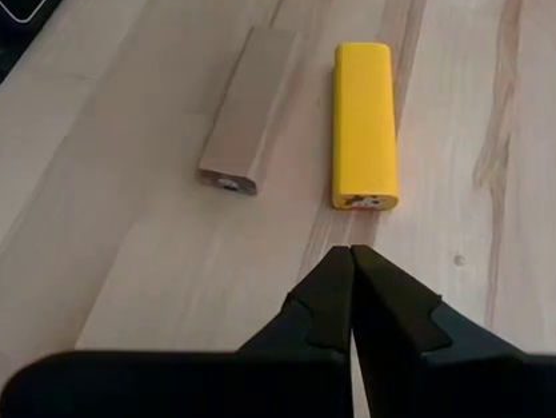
Question: What's the depth to the yellow block? [centimetres] Number only.
Answer: 17

Question: The yellow block less wide than 5 centimeters? Return a boolean.
Answer: true

